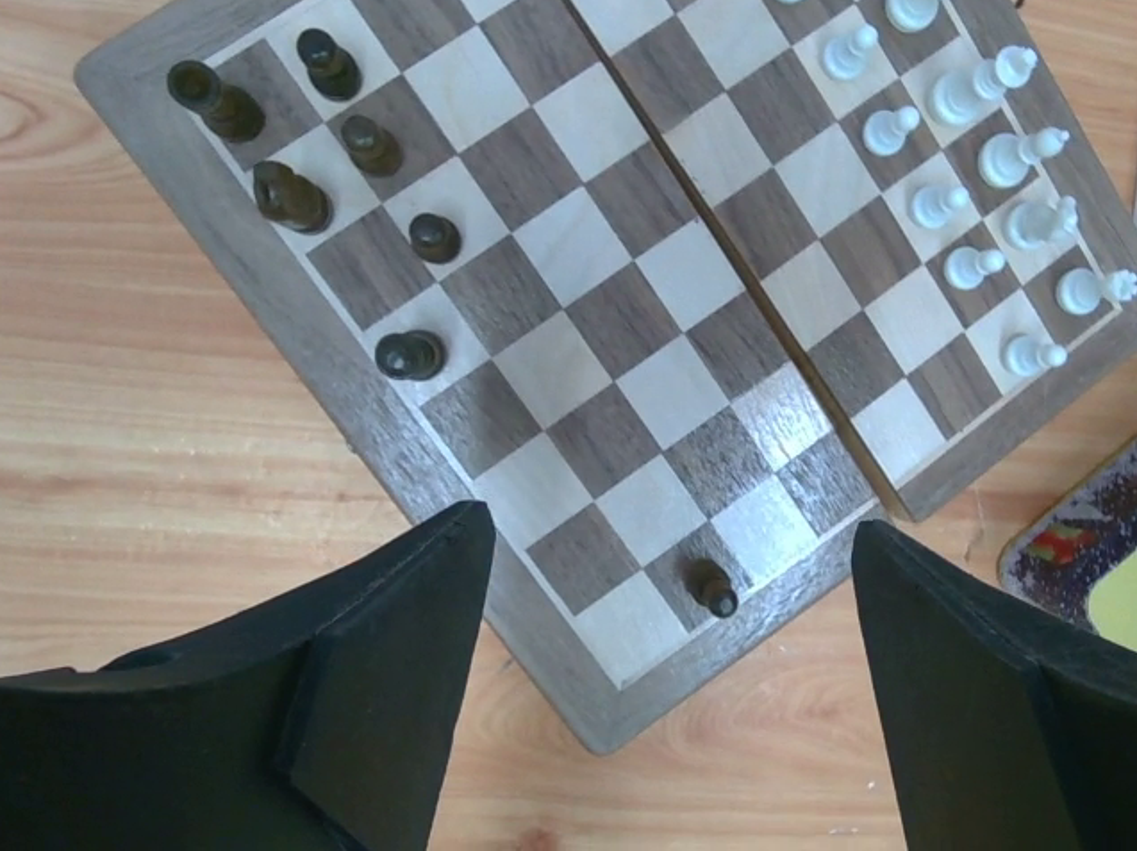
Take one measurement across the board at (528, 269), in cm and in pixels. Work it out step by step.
True size ≈ 14.2 cm
Edges: (335, 417), (667, 164)
Apparent size = sqrt((667 - 335)^2 + (417 - 164)^2) = 417 px
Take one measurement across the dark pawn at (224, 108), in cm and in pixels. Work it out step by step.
True size ≈ 3.0 cm
Edges: (175, 65), (255, 135)
Apparent size = sqrt((255 - 175)^2 + (135 - 65)^2) = 106 px
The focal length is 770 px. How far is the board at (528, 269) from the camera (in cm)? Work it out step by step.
Distance from the camera = focal length * true size / apparent size = 770 * 14.2 / 417 = 26.2 cm
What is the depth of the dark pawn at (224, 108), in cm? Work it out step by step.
Distance from the camera = focal length * true size / apparent size = 770 * 3.0 / 106 = 21.8 cm
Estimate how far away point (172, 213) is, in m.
0.243
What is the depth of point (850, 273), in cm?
28.4
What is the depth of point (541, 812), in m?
0.308
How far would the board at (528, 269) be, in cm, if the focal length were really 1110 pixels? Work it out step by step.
Distance from the camera = focal length * true size / apparent size = 1110 * 14.2 / 417 = 37.8 cm
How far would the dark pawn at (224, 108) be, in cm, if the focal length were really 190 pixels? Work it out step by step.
Distance from the camera = focal length * true size / apparent size = 190 * 3.0 / 106 = 5.4 cm
